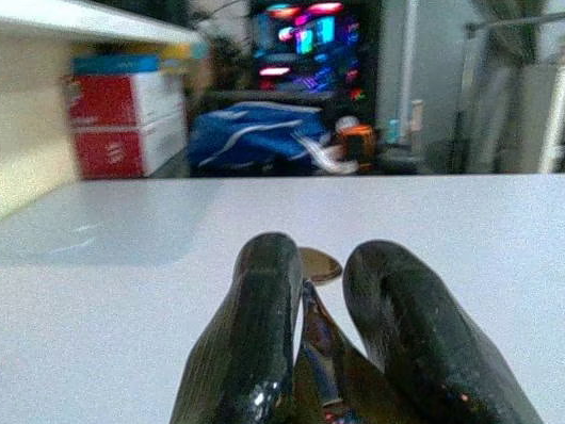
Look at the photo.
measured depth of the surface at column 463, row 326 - 6.5 cm
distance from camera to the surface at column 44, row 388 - 30.2 cm
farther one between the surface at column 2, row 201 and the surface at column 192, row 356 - the surface at column 2, row 201
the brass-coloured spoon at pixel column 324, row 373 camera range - 7.1 cm
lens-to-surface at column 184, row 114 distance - 112.4 cm
